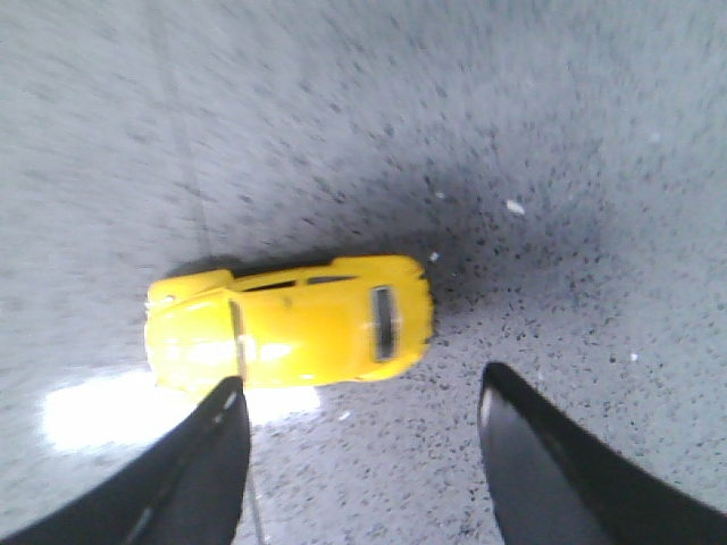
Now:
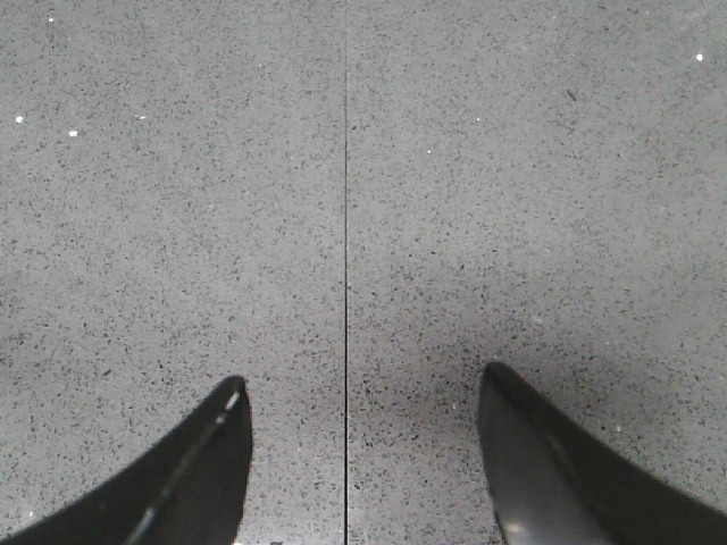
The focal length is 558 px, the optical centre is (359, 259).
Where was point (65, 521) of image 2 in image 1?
on the gripper
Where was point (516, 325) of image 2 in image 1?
[484, 224]
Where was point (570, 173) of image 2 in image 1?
out of view
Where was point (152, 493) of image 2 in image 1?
on the gripper
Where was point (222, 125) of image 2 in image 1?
out of view
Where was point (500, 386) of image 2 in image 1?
on the gripper
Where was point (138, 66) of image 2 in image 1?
out of view
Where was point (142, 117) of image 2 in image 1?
out of view
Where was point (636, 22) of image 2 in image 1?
out of view
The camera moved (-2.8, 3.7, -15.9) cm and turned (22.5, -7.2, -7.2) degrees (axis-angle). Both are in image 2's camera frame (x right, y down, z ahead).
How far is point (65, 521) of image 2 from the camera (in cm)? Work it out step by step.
In image 1: it moves with the camera, so can't triangulate
Estimated depth ~ 6.7 cm
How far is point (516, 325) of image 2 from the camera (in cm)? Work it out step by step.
In image 1: (484, 224)
Lens distortion: small
Corrected for the turn = (484, 224) rotated by (-22.5, 7.2, 7.2) degrees = (560, 476)
Shift in y = 476 - 325 = 151 px
Pixels from centre = 476 - 259 = 217 px
Depth = (focal length * move down - pixels from centre * move ahead) / shift = (558 * 3.7 - 217 * (-15.9)) / 151 = (2064.6 - (-3450.3)) / 151 = 5514.9 / 151 = 36.5 cm
